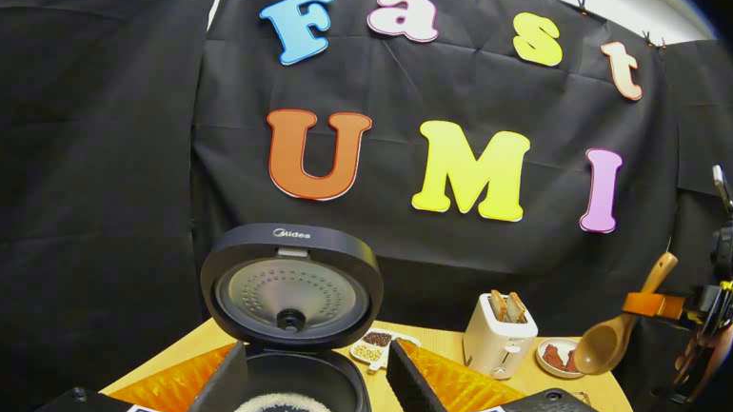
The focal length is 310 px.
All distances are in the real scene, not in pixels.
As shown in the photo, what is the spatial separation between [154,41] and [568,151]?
1304 mm

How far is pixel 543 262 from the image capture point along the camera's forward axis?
814mm

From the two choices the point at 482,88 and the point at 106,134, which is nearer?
the point at 106,134

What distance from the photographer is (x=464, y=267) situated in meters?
0.847

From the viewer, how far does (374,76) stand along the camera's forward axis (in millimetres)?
824

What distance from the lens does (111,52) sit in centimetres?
49.9

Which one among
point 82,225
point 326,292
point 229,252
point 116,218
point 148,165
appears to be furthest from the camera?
point 148,165

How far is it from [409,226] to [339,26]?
744 mm

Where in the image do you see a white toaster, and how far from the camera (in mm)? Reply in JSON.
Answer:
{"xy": [500, 335], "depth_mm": 496}

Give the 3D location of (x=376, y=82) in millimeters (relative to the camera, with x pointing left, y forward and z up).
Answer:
(-38, 826, 412)

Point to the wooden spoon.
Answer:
[612, 333]

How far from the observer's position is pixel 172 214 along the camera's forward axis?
82.2 cm

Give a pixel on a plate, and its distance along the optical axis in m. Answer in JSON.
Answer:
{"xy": [552, 357], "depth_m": 0.563}

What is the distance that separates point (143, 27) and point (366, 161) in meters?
0.841

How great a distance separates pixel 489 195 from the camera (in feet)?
2.699

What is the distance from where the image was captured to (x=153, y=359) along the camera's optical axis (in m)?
0.425

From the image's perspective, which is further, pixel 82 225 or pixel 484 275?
pixel 484 275

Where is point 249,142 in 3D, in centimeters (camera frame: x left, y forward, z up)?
(35.5, 87.0, 22.8)

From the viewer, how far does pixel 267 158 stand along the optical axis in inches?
34.71

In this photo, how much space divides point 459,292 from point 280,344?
0.629 meters
